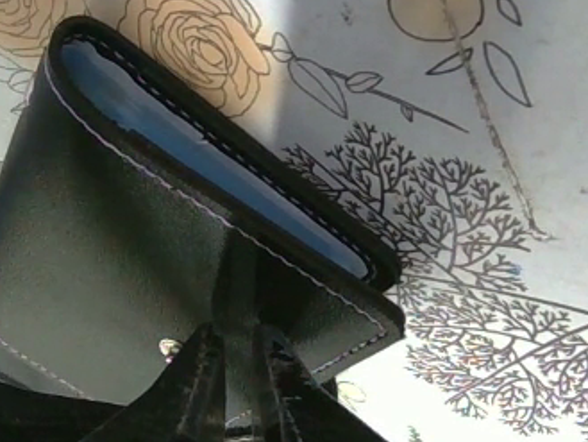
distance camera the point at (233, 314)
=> 148 millimeters
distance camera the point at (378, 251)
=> 137 millimeters
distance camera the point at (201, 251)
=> 137 millimeters
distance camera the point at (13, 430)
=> 125 millimeters
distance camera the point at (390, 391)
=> 171 millimeters
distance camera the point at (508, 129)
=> 110 millimeters
